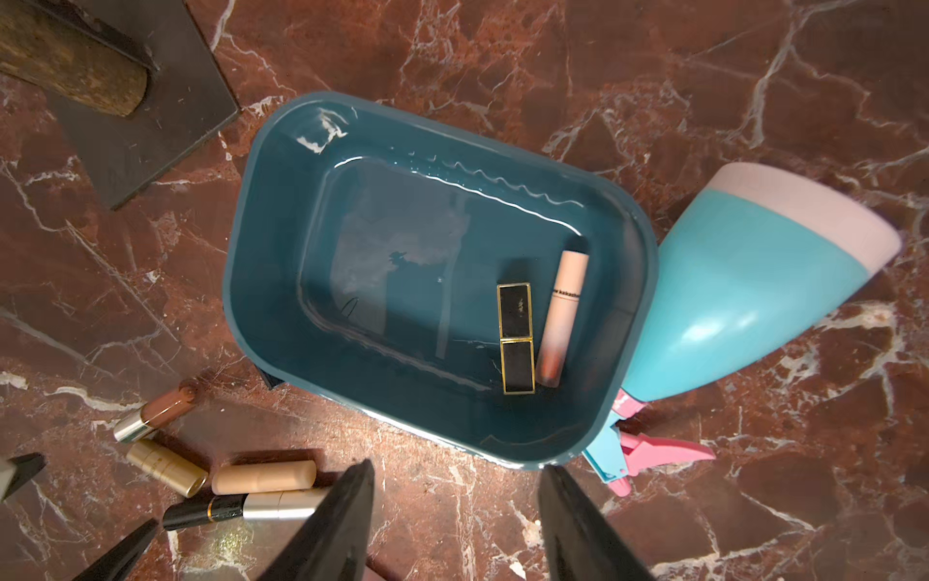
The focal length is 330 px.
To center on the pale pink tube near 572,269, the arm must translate right.
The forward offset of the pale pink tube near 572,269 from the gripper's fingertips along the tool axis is 6 inches.
